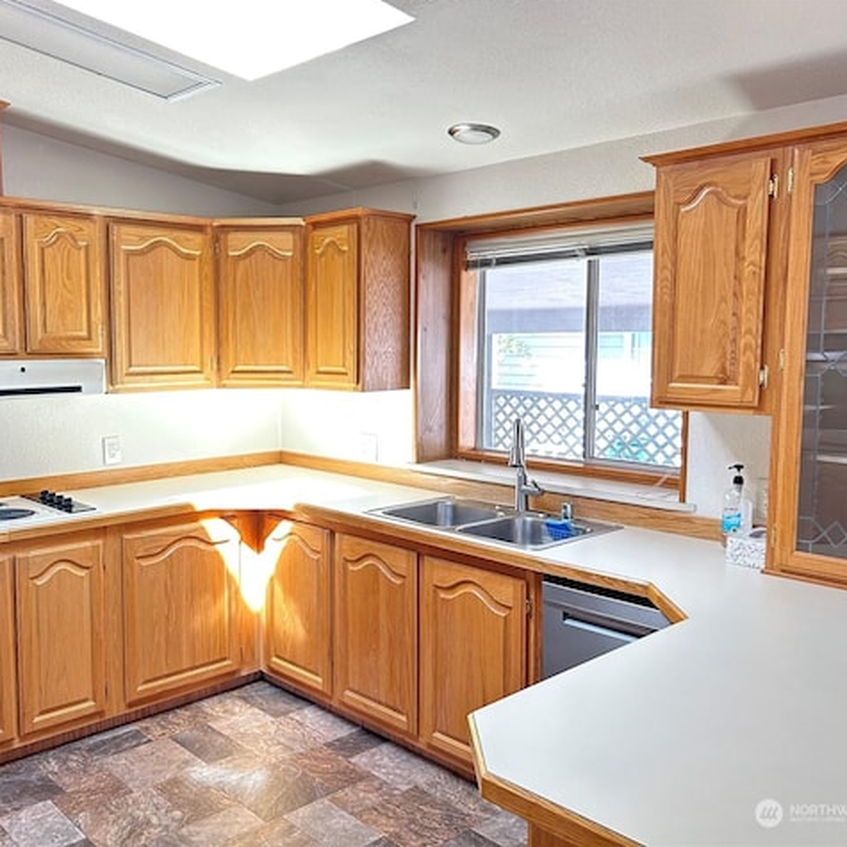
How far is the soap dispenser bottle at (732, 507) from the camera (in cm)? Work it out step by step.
Opposite edges: (733, 463), (732, 534)
Actual size ~ 22.0 cm
Apparent size = sqrt((733 - 732)**2 + (534 - 463)**2) = 71 px
Focal length ~ 810 px
Depth = focal length * actual size / apparent size = 810 * 22.0 / 71 = 251.0 cm
